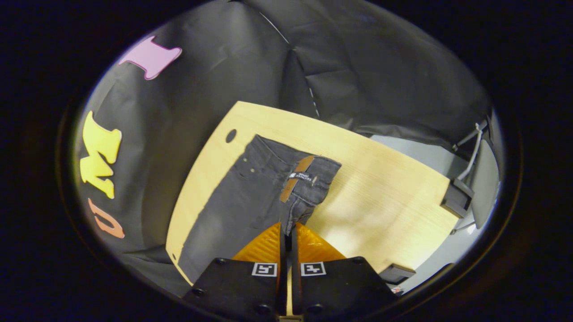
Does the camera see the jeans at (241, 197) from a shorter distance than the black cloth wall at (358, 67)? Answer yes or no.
yes
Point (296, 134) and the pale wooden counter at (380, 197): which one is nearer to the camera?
the pale wooden counter at (380, 197)
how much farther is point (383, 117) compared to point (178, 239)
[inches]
10.1 inches
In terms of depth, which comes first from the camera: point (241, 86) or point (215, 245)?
point (215, 245)
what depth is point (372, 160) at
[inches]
8.2 inches
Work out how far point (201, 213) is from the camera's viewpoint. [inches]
14.4 inches
